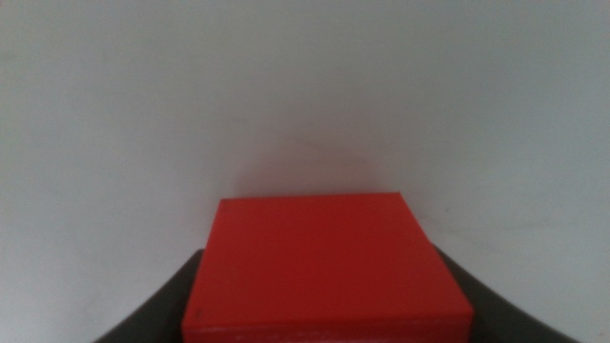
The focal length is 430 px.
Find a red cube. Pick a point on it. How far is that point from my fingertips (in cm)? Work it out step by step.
Where the fingertips would meet: pixel (319, 284), depth: about 11.9 cm
Red cube: pixel (322, 272), depth: about 9.2 cm
Ahead = object depth - fingertip depth = 9.2 - 11.9 = -2.7 cm
Right of the fingertips: about 0.0 cm
Down from the fingertips: about -1.0 cm
Total distance = sqrt(ahead^2 + right^2 + down^2) = sqrt((-2.7)^2 + 0.0^2 + (-1.0)^2) = 2.9 cm
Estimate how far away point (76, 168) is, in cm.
11.0
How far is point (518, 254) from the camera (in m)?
0.140
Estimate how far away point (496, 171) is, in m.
0.128
